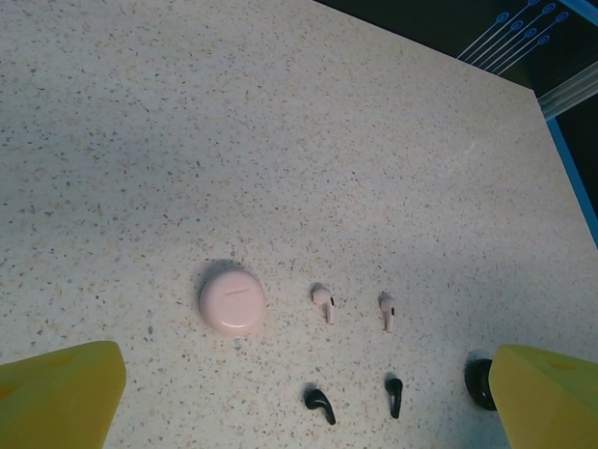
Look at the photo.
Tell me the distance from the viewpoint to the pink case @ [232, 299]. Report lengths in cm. roughly 27.7 cm
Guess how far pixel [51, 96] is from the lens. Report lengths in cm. roughly 28.5 cm
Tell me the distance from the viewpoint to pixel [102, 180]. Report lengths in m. roughly 0.281 m
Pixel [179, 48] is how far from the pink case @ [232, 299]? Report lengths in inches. roughly 9.7 in
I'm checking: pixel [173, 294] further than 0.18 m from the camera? yes
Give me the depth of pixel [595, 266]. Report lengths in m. roughly 0.599 m
